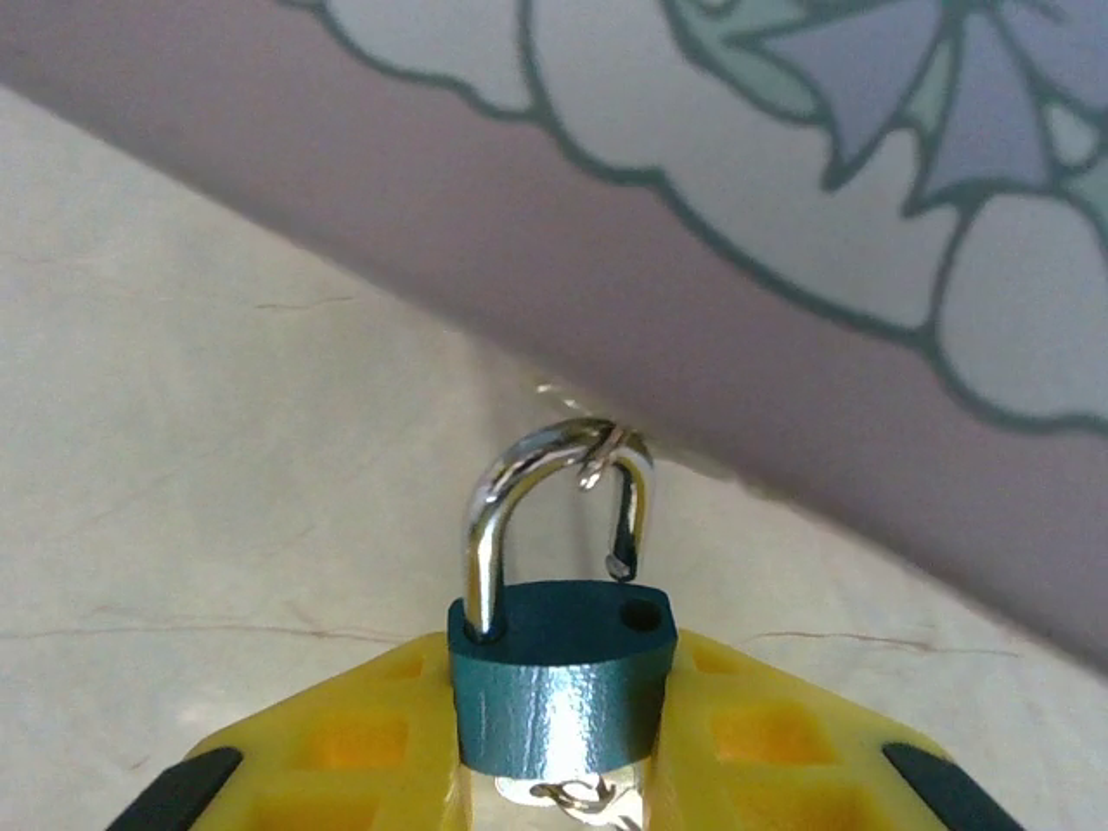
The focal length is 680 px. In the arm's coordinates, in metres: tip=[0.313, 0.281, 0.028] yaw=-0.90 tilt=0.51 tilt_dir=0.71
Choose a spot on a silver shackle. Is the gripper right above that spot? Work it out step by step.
Silver shackle: pixel (594, 445)
Where the gripper would land: (556, 674)
Error right in the picture ≈ 0.006 m
Error up in the picture ≈ 0.031 m
Picture right, in the arm's axes = (cos(yaw), sin(yaw)) = (cos(-0.90), sin(-0.90)) = (0.622, -0.783)
Picture up, in the arm's axes = (-sin(yaw), cos(yaw)) = (0.783, 0.622)
Move = error right × picture right + error up × picture up = 0.006 × (0.622, -0.783) + 0.031 × (0.783, 0.622) = (0.028, 0.015) m
Goal = tip + move = (0.313, 0.281) + (0.028, 0.015) = (0.341, 0.296) m
Distance to move = √(0.028² + 0.015²) = 0.032 m
Lined up (within 0.02 m)? 0.032 ≥ 0.02, so no
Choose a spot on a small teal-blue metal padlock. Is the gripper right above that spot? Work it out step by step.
Small teal-blue metal padlock: pixel (560, 662)
Where the gripper would land: (556, 674)
Error right in the picture ≈ 0.000 m
Error up in the picture ≈ 0.009 m
Picture right, in the arm's axes = (cos(yaw), sin(yaw)) = (cos(-0.90), sin(-0.90)) = (0.622, -0.783)
Picture up, in the arm's axes = (-sin(yaw), cos(yaw)) = (0.783, 0.622)
Move = error right × picture right + error up × picture up = 0.000 × (0.622, -0.783) + 0.009 × (0.783, 0.622) = (0.007, 0.006) m
Goal = tip + move = (0.313, 0.281) + (0.007, 0.006) = (0.320, 0.287) m
Distance to move = √(0.007² + 0.006²) = 0.009 m
Lined up (within 0.02 m)? 0.009 < 0.02, so yes
